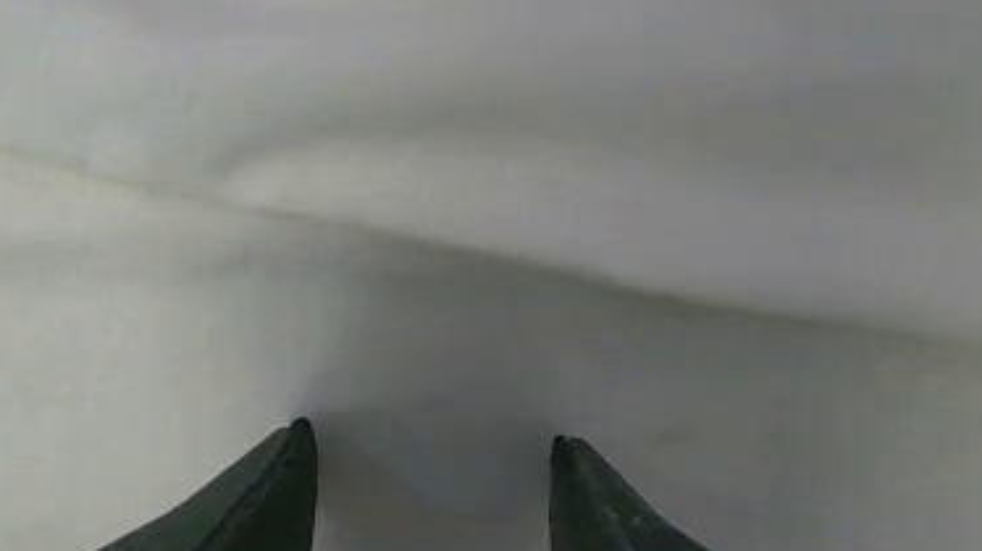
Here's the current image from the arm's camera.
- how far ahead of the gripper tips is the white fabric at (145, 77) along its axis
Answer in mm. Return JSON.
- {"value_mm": 32}
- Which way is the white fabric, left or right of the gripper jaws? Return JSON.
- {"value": "left"}
